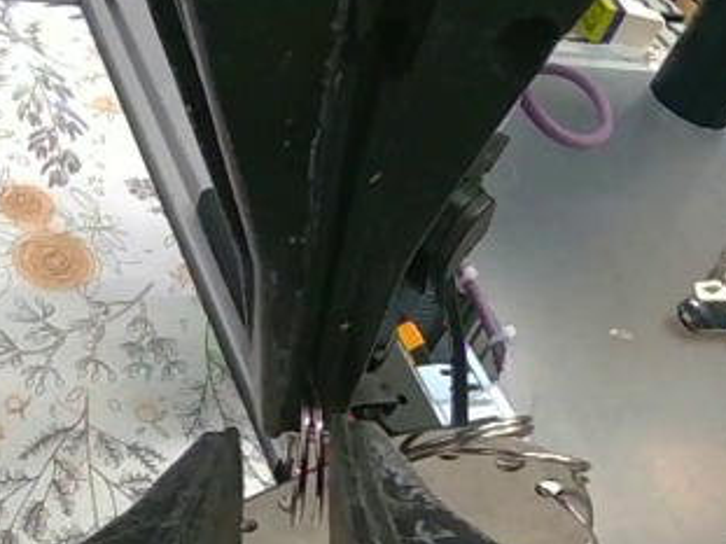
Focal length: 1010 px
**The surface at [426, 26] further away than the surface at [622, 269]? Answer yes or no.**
no

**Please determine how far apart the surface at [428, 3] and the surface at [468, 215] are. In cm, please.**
28.6

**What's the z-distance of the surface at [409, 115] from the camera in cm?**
11.5

